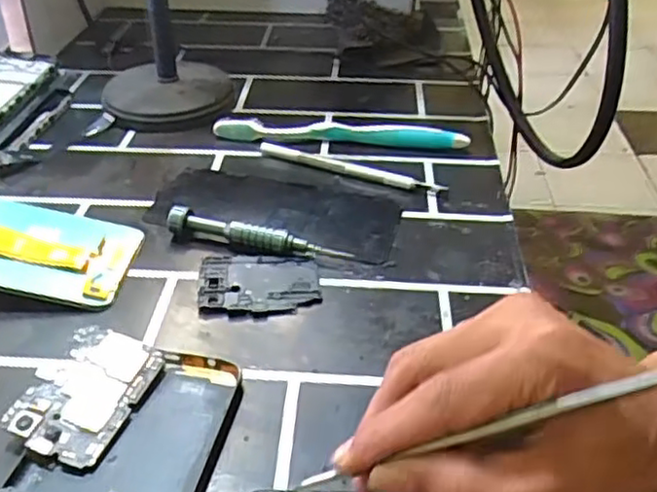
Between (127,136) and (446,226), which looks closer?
(446,226)

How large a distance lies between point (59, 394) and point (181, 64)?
355mm

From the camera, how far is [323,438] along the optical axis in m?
0.30

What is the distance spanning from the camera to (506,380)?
0.23 m

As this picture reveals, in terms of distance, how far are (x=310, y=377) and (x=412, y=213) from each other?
152mm

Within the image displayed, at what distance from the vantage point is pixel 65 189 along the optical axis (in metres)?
0.46

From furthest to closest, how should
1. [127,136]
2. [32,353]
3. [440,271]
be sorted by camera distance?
[127,136] > [440,271] > [32,353]

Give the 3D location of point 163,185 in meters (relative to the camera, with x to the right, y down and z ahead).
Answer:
(-0.113, -0.042, 0.459)

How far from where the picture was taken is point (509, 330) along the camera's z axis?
0.24 metres

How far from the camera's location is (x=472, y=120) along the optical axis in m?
0.55

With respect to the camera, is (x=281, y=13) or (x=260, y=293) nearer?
(x=260, y=293)

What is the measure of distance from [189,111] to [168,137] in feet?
0.09

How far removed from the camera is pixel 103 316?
358mm

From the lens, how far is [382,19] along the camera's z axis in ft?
2.02

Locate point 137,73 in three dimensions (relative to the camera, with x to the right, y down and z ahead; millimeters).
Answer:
(-157, -143, 553)

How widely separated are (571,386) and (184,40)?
1.806 feet

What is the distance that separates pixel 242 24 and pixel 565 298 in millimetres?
1078

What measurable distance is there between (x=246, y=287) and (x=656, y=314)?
4.448ft

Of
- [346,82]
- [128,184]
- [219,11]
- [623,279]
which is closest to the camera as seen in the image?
[128,184]

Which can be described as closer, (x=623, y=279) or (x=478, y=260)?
(x=478, y=260)

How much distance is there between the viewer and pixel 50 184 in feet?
1.51

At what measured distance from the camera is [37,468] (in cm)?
28.2

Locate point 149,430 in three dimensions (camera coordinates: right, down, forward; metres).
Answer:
(-0.078, 0.080, 0.299)
